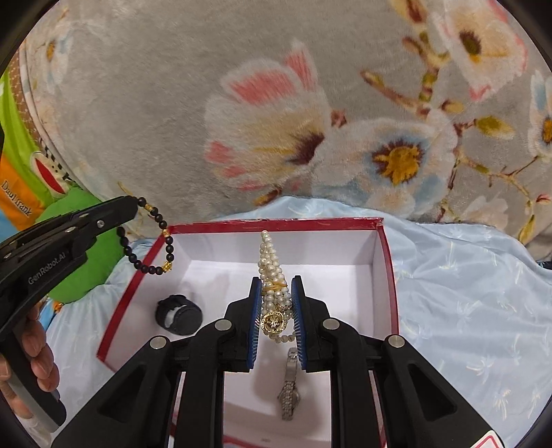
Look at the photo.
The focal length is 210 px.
**Question:** From the camera, how far is the spot at <256, 170>? Report lengths in centimetres. Roughly is fine.
**Answer:** 28 centimeters

**Question:** Compare the depth of the spot at <160, 184> and the spot at <160, 103>. Which is farther?
**Answer:** The spot at <160, 184>

**Question:** Quick one: the spot at <331, 126> nearer the lens than the spot at <220, 225>? Reply YES or NO.
**Answer:** YES

